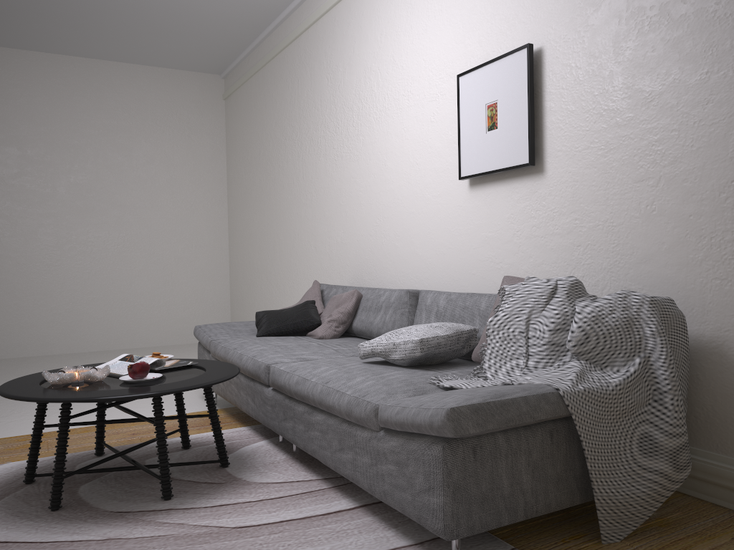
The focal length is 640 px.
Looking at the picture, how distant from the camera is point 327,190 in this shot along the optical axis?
204 inches

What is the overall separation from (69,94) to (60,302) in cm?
224

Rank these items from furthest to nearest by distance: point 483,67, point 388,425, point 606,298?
point 483,67
point 606,298
point 388,425

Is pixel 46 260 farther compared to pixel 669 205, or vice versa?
pixel 46 260

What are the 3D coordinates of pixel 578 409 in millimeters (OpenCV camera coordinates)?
(575, 415, 1960)

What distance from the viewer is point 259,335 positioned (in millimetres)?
3868

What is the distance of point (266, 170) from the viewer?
6455mm

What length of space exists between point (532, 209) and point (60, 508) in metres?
2.37

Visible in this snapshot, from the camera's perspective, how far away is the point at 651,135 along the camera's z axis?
8.20 feet

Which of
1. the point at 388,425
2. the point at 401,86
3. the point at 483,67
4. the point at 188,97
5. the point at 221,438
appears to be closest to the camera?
the point at 388,425

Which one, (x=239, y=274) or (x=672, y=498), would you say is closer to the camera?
(x=672, y=498)

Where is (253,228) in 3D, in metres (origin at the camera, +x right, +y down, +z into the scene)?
(-1.50, -0.52, 6.87)

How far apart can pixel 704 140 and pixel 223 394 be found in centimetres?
283

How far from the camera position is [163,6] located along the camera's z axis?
18.4 feet

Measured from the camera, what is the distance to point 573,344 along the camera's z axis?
2170 mm

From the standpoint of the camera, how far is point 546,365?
225cm

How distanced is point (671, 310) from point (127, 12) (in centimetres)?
545

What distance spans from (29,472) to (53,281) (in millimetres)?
4726

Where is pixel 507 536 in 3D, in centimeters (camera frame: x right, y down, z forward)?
(37, 85, 206)

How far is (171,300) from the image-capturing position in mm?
7393

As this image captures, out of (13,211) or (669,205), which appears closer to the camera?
(669,205)

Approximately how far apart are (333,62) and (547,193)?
8.72ft

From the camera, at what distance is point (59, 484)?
7.70 ft
